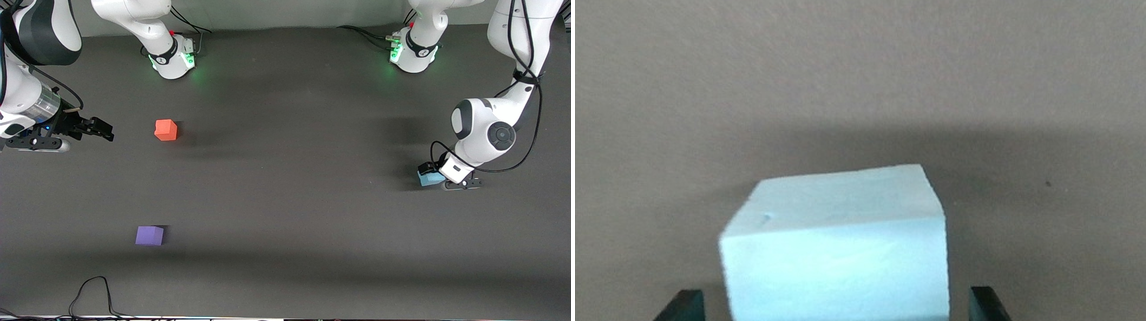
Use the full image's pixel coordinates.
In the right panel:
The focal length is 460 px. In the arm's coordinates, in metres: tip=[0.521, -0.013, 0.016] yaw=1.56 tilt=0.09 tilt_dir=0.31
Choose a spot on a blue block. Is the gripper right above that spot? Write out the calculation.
Blue block: at (835, 260)
Where the gripper would land: (839, 318)
Offset right in the image ~ 0.002 m
Offset up in the image ~ 0.040 m
Image right, in the arm's axes = (cos(yaw), sin(yaw)) = (cos(1.56), sin(1.56)) = (0.011, 1.000)
Image up, in the arm's axes = (-sin(yaw), cos(yaw)) = (-1.000, 0.011)
Move = offset right * image right + offset up * image up = 0.002 * (0.011, 1.000) + 0.040 * (-1.000, 0.011) = (-0.040, 0.002) m
New position = tip + move = (0.521, -0.013) + (-0.040, 0.002) = (0.481, -0.011) m
Distance to move = sqrt((-0.040)**2 + 0.002**2) = 0.040 m
Lined up (within 0.02 m)? 0.040 >= 0.02, so no
